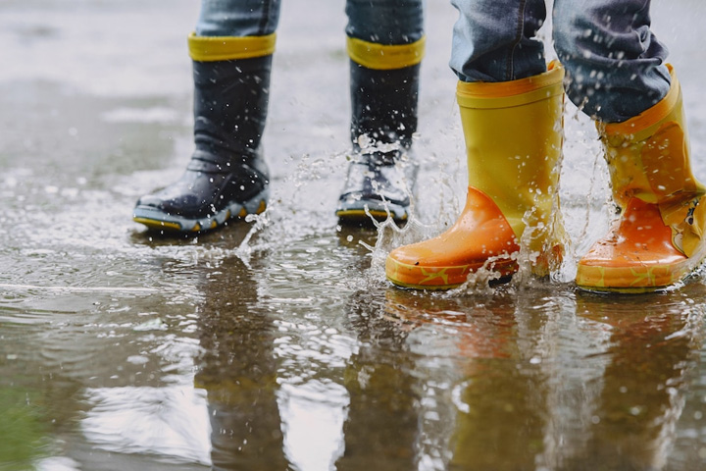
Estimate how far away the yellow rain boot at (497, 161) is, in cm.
332.6
